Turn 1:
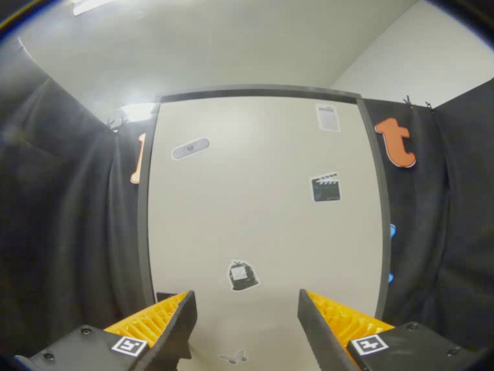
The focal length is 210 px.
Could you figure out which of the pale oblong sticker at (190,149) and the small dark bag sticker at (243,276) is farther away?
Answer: pale oblong sticker
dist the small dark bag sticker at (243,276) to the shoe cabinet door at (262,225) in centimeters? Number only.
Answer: 7.6
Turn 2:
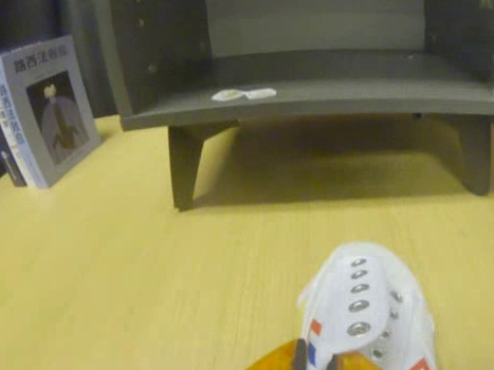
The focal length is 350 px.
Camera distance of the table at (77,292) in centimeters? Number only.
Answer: 29.9
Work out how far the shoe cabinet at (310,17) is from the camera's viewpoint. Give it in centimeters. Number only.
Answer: 47.7
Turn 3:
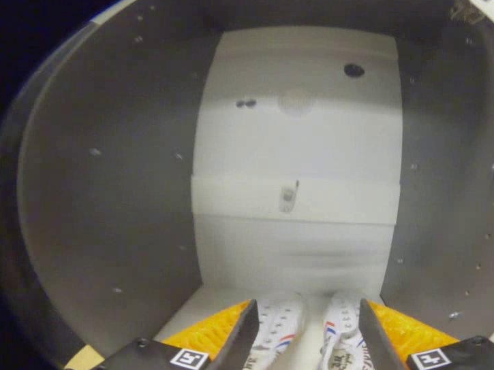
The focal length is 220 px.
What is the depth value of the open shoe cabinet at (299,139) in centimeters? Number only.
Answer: 33.1
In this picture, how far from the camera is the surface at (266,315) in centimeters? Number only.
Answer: 25.6
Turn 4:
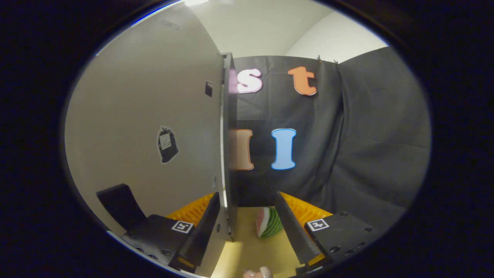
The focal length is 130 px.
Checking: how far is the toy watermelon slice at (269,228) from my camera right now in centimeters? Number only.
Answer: 49.7
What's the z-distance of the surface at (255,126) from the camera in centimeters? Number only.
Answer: 81.9
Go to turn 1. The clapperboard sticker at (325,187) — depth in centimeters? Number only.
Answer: 26.5
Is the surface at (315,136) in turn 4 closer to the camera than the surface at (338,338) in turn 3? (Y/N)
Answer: N
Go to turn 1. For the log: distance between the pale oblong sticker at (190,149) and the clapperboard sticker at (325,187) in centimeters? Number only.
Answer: 19.2
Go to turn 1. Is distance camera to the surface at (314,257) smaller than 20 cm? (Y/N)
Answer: N
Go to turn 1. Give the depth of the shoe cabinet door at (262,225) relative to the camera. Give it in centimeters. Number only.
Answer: 25.4
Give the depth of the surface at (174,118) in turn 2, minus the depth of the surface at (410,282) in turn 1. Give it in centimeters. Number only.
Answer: -29.5
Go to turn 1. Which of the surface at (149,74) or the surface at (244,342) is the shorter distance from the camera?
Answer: surface at (244,342)
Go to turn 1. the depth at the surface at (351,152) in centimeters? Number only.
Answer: 27.8
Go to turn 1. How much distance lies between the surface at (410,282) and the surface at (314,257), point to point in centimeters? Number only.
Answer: 76.5
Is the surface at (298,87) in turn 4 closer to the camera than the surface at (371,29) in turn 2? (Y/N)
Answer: N
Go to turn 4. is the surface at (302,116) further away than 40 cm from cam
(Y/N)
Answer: Y
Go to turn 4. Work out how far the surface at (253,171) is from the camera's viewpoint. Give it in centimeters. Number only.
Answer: 87.0
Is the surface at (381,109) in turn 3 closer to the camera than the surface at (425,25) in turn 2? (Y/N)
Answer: Y
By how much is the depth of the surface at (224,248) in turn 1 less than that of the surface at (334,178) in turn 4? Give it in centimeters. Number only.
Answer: 50.6
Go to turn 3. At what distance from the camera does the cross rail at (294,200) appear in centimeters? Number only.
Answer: 33.1
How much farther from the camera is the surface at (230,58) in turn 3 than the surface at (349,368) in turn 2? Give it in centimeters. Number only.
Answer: 25.9
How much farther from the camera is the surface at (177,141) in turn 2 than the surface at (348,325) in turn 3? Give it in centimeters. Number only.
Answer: 14.8
